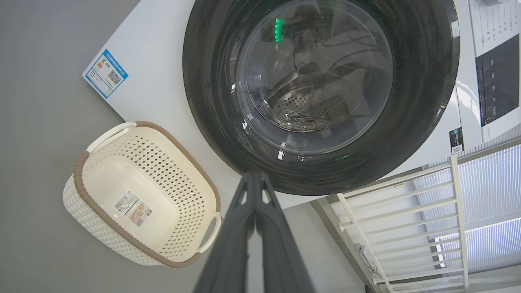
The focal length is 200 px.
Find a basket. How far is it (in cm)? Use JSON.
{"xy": [141, 200], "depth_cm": 45.8}
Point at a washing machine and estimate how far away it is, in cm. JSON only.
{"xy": [328, 92], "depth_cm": 39.0}
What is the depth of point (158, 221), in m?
0.469
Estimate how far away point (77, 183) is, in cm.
26.6
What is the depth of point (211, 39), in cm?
33.0
